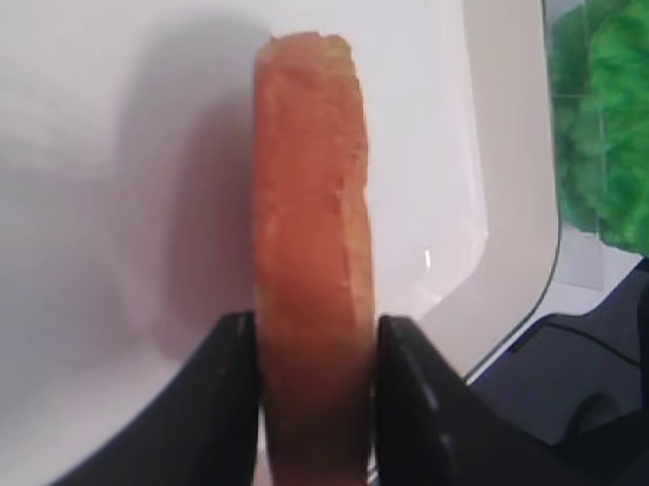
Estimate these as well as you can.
Input: How far away from the viewer does the spot at pixel (636, 417) sit?
a. 22.6 centimeters
b. 98.7 centimeters
c. 10.8 centimeters
d. 47.2 centimeters
Output: d.
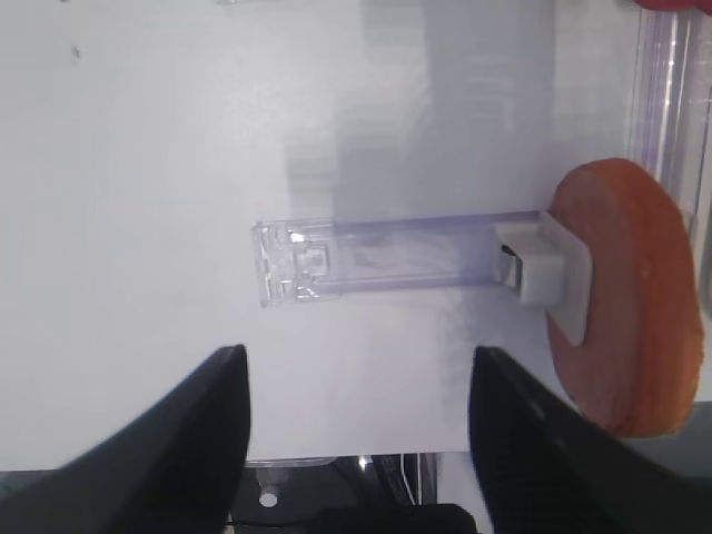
Input: How far away from the viewer does the spot at pixel (29, 502) sit?
a. 3.8 centimeters
b. 6.3 centimeters
Output: b.
